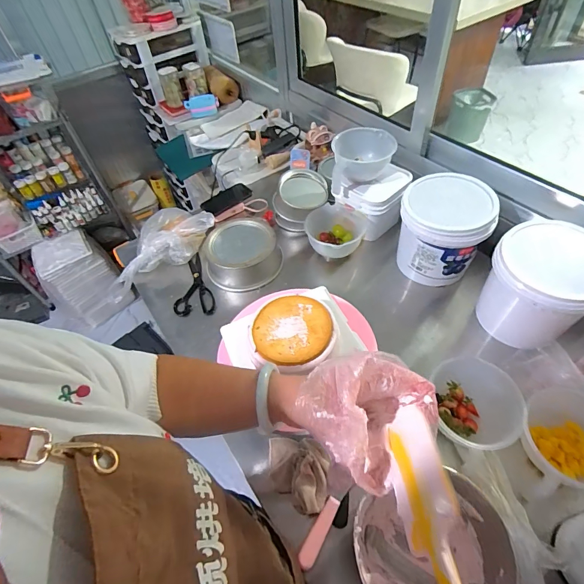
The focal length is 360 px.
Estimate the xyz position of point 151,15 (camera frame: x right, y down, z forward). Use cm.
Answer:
(-59.7, -117.4, 153.1)

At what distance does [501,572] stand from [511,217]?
66.7 cm

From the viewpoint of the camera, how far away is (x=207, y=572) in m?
0.285

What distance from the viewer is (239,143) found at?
1.319 meters

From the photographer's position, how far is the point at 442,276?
0.855m

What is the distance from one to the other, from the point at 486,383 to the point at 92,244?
5.574ft

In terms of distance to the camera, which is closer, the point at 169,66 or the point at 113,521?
the point at 113,521

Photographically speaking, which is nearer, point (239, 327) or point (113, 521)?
point (113, 521)

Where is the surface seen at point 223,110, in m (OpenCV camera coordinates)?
(-0.297, -0.794, 1.574)

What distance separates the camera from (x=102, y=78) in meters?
1.811

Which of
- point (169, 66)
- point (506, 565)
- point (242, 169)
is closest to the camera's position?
point (506, 565)

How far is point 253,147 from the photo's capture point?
4.298ft

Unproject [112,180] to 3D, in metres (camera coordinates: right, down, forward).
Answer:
(-1.065, -0.663, 2.139)

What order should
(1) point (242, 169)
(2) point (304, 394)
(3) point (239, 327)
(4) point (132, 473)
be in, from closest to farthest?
(4) point (132, 473)
(2) point (304, 394)
(3) point (239, 327)
(1) point (242, 169)

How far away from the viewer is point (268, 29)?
171.7 centimetres

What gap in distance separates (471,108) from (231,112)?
1.713 meters

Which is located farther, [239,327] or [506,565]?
[239,327]

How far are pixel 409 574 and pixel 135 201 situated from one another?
76.41 inches

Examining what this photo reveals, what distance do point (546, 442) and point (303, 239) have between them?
73.5 centimetres

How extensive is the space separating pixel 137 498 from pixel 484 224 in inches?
29.39

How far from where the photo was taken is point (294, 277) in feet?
3.338

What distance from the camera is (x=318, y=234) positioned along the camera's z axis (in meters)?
0.966

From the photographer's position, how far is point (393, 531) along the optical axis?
0.580 metres
